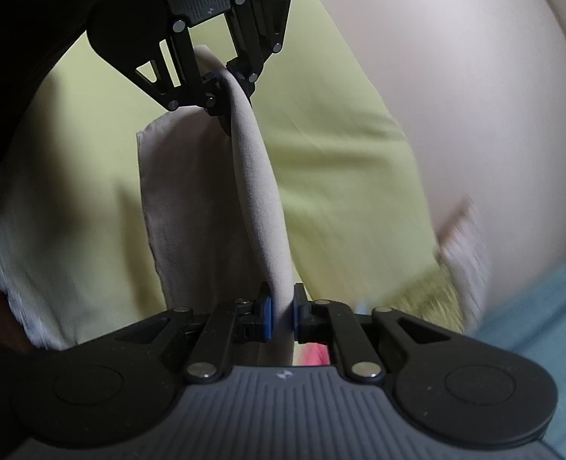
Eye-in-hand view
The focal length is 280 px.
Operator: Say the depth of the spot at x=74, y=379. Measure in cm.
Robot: 4.5 centimeters
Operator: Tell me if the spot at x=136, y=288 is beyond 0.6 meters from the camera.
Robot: no
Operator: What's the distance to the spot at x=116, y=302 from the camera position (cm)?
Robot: 23.3 centimeters
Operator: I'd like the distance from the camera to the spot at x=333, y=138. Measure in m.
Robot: 0.646 meters
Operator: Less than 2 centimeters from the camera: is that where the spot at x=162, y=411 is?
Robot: no
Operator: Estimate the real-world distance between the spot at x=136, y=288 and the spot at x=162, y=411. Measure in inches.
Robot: 10.2 inches
